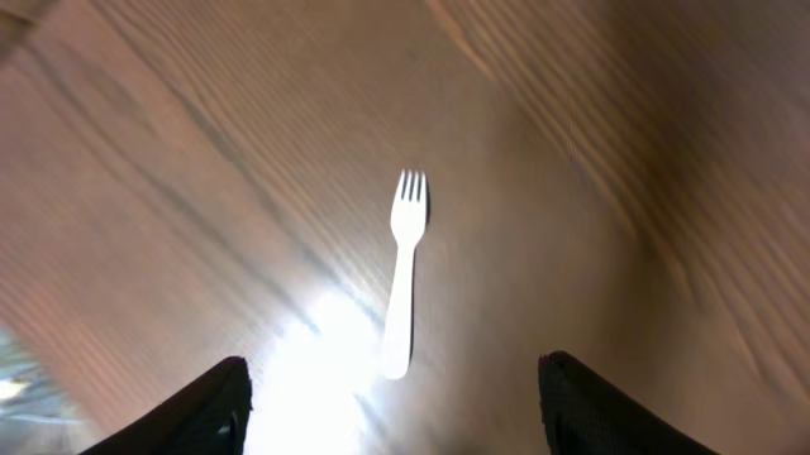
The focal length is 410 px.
Please report the distance between the fingertips and the fork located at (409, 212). Use a full sentence. Measured at the fingertips, my distance to the fork is 22.0 cm.
